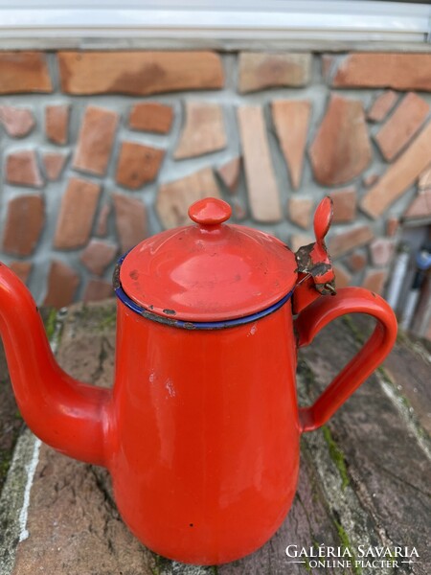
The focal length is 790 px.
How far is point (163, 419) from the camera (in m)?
0.411
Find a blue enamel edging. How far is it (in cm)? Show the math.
Pixel: (191, 323)
Edge pixels: (120, 300), (273, 311)
Span in pixels = √((273 − 120)² + (311 − 300)²) = 153 px
Real span ≈ 7.6 cm
Depth = focal length × real span ÷ span in pixels = 790 × 7.6 ÷ 153 = 39.2 cm
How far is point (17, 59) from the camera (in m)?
0.641
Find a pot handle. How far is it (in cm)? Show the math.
Pixel: (360, 358)
Edge pixels: (316, 427), (364, 289)
Span in pixels = √((364 − 316)² + (427 − 289)²) = 146 px
Real span ≈ 8.4 cm
Depth = focal length × real span ÷ span in pixels = 790 × 8.4 ÷ 146 = 45.5 cm
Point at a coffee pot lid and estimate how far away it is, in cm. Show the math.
Pixel: (209, 268)
Edge pixels: (119, 274), (295, 263)
Span in pixels = √((295 − 119)² + (274 − 263)²) = 176 px
Real span ≈ 9.1 cm
Depth = focal length × real span ÷ span in pixels = 790 × 9.1 ÷ 176 = 40.8 cm
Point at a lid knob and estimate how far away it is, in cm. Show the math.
Pixel: (210, 212)
Edge pixels: (189, 213), (231, 211)
Span in pixels = √((231 − 189)² + (213 − 211)²) = 42 px
Real span ≈ 2.2 cm
Depth = focal length × real span ÷ span in pixels = 790 × 2.2 ÷ 42 = 41.4 cm
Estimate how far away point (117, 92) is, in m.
0.674
